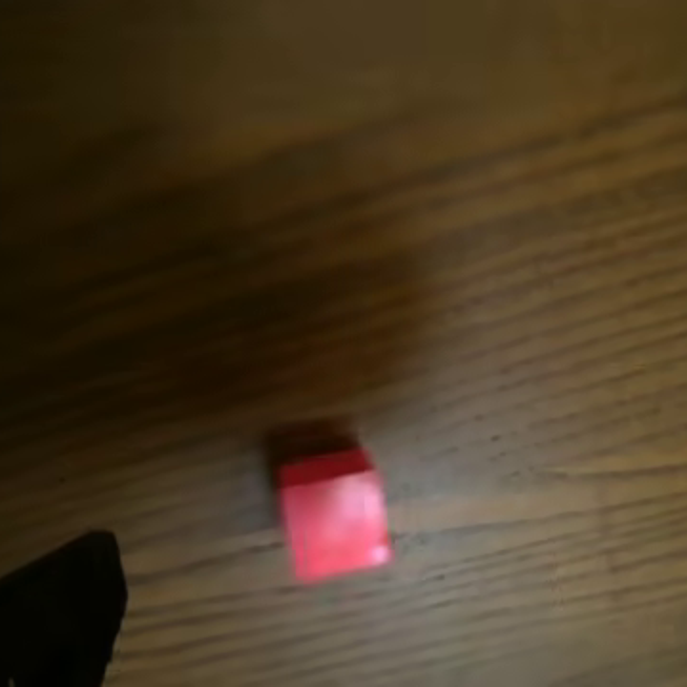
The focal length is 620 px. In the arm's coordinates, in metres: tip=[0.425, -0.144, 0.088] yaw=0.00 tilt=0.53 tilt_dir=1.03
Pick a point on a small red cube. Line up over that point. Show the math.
Small red cube: at (334, 508)
Where the gripper would land: (353, 471)
Gap right in the picture ≈ -0.005 m
Gap up in the picture ≈ -0.010 m
Picture right, in the arm's axes = (cos(yaw), sin(yaw)) = (cos(0.00), sin(0.00)) = (1.000, 0.000)
Picture up, in the arm's axes = (-sin(yaw), cos(yaw)) = (0.000, 1.000)
Move = gap right × picture right + gap up × picture up = -0.005 × (1.000, 0.000) + (-0.010) × (0.000, 1.000) = (-0.005, -0.010) m
Goal = tip + move = (0.425, -0.144) + (-0.005, -0.010) = (0.420, -0.154) m
Length of the move = √((-0.005)² + (-0.010)²) = 0.011 m
Lined up before the move (within 0.02 m)? 0.011 < 0.02, so yes
